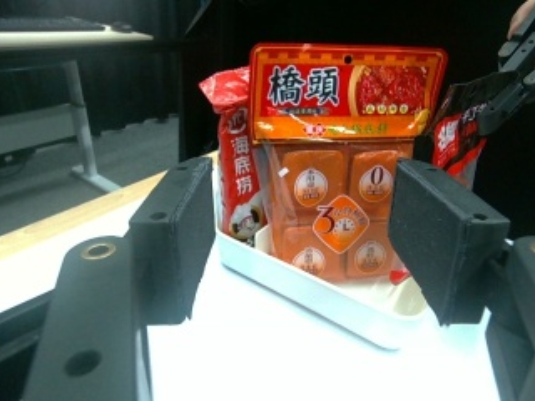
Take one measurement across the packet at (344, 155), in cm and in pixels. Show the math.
True size ≈ 23.0 cm
Endpoints: (340, 281), (348, 46)
Size in pixels = sqrt((348 - 340)^2 + (281 - 46)^2) = 235 px
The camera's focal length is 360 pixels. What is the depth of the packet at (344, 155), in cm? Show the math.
Distance from the camera = focal length * true size / size in pixels = 360 * 23.0 / 235 = 35.2 cm
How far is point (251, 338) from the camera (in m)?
0.324
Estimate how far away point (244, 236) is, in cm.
37.6
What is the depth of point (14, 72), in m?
1.719
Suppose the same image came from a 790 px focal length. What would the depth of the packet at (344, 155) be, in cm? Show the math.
Distance from the camera = focal length * true size / size in pixels = 790 * 23.0 / 235 = 77.3 cm
